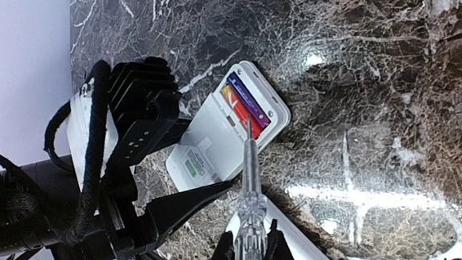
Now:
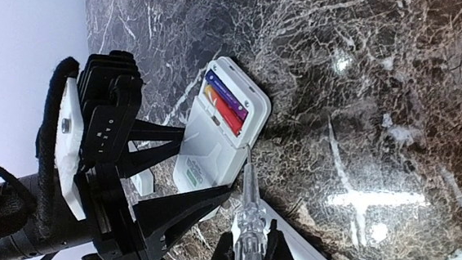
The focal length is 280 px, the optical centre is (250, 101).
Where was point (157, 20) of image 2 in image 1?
[165, 5]
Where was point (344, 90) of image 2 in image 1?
[363, 112]
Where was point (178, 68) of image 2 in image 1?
[184, 57]
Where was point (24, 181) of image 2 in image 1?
[28, 171]
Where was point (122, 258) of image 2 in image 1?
[131, 252]
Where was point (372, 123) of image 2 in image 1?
[383, 144]
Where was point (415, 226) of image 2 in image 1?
[406, 230]
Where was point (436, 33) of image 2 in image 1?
[450, 82]
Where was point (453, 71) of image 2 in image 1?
[457, 114]
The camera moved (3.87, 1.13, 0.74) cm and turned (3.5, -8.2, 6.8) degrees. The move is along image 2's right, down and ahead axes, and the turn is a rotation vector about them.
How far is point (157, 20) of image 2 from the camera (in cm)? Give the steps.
Match in image 1: (165, 5)
Lens distortion: too large to triangulate
Depth by eye ≈ 26.9 cm
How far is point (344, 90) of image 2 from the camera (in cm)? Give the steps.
Match in image 1: (363, 112)
Lens distortion: too large to triangulate
Depth by eye ≈ 12.7 cm
